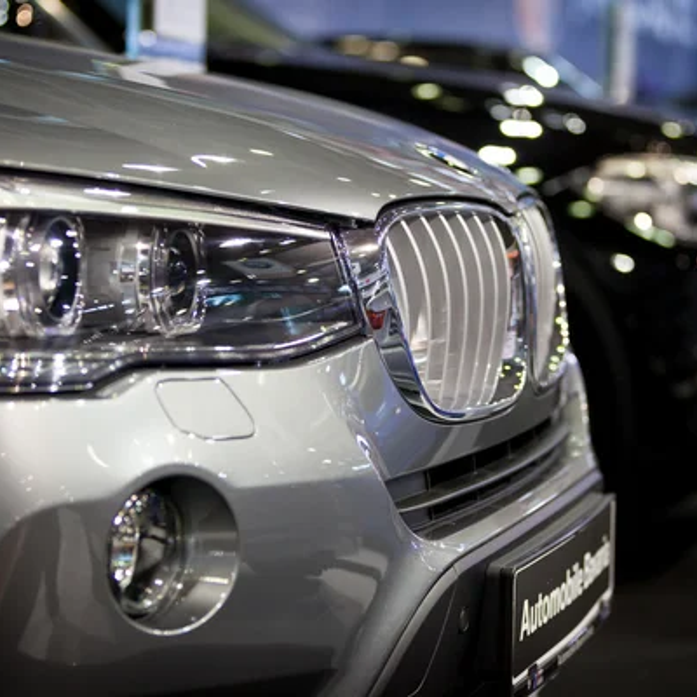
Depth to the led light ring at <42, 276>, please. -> 1.66 metres.
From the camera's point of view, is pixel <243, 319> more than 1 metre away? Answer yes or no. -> Yes.
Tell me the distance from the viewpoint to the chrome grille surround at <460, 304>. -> 1.97 metres.
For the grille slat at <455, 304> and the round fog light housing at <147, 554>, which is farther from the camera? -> The grille slat.
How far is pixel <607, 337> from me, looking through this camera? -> 2.87 metres.
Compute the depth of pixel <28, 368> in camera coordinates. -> 1.61 metres.
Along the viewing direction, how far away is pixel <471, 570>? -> 1.85 metres.
